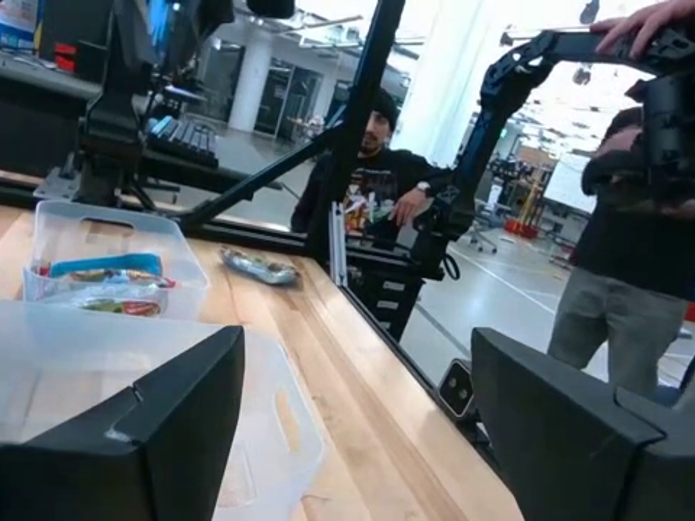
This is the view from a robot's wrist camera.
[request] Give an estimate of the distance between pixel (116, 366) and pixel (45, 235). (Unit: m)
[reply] approx. 0.217 m
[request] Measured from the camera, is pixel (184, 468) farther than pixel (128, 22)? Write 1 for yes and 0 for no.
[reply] 0
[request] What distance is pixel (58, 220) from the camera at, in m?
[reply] approx. 0.502 m
